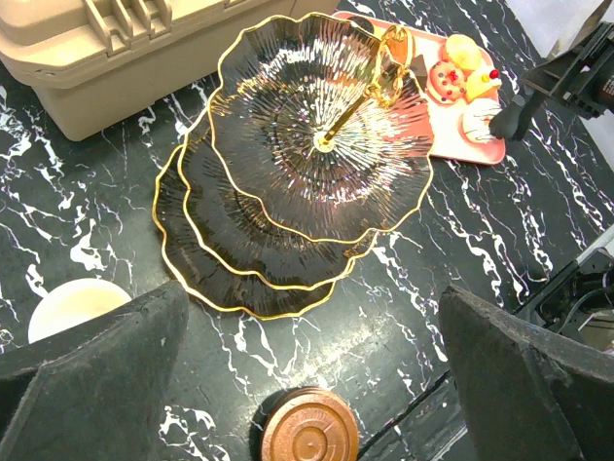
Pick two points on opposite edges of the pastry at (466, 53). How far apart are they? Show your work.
Real span ≈ 6.5 cm
Edges: (446, 42), (481, 62)
Span in the image = √((481 - 446)² + (62 - 42)²) = 40 px
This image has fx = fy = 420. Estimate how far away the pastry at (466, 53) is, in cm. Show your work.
Distance = focal length · real span / span in the image = 420 · 6.5 / 40 = 68.2 cm
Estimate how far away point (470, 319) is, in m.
0.119
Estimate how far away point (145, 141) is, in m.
0.504
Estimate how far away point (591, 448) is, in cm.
6.7
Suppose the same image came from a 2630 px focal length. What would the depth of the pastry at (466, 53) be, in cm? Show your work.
Distance = focal length · real span / span in the image = 2630 · 6.5 / 40 = 427.4 cm
